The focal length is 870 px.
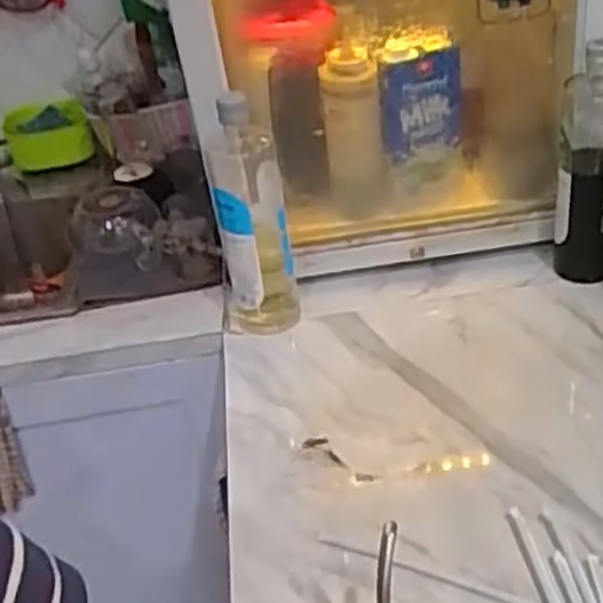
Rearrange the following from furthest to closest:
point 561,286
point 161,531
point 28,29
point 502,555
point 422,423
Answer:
point 28,29 > point 161,531 > point 561,286 > point 422,423 > point 502,555

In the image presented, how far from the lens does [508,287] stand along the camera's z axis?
3.296 ft

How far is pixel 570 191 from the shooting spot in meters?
0.935

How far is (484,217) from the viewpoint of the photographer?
1.036 metres

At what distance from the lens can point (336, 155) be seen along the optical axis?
40.99 inches

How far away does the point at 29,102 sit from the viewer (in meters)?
1.416

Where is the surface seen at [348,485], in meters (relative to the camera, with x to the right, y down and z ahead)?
(0.044, 0.170, 0.802)

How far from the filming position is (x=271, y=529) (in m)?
0.771

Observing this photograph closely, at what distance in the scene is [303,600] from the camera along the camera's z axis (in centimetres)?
71.1

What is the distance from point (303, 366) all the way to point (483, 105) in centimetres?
48.6

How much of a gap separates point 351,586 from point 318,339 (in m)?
0.323

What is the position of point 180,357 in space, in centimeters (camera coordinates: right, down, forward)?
(-13.6, 6.4, 100.9)

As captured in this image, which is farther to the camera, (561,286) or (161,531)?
(161,531)

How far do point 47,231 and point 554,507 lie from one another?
2.893ft

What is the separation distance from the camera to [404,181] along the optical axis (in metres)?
1.058

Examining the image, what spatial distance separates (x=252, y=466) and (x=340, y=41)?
462 millimetres

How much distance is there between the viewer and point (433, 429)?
83.4 centimetres

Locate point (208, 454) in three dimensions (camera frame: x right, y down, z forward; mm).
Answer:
(-110, 185, 1066)

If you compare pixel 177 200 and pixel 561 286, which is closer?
pixel 561 286

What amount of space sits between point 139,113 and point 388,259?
0.479 metres

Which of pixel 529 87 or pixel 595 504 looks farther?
pixel 529 87

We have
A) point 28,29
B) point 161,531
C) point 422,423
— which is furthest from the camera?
point 28,29

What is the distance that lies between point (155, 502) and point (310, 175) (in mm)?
447
